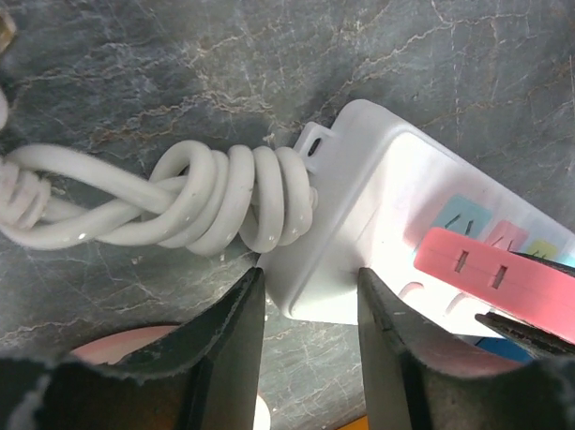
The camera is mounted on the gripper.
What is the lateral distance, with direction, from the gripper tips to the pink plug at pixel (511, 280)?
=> Right by 59 mm.
